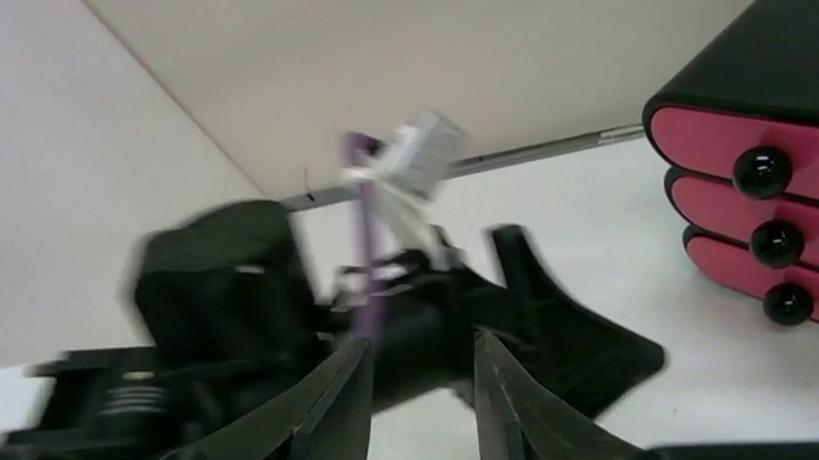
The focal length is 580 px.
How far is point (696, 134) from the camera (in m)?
0.357
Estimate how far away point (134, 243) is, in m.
0.844
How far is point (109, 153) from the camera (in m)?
0.826
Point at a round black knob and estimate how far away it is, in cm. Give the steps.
Pixel: (765, 167)
Opposite edges: (762, 147), (762, 198)
Span in the image = 198 - 147 = 51 px
True span ~ 2.8 cm
Depth = focal length * true span / span in the image = 580 * 2.8 / 51 = 31.8 cm
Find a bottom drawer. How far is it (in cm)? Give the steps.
Pixel: (797, 295)
Opposite edges: (786, 324), (805, 267)
Span in the image = sqrt((805 - 786)**2 + (324 - 267)**2) = 60 px
True span ~ 4.0 cm
Depth = focal length * true span / span in the image = 580 * 4.0 / 60 = 38.7 cm
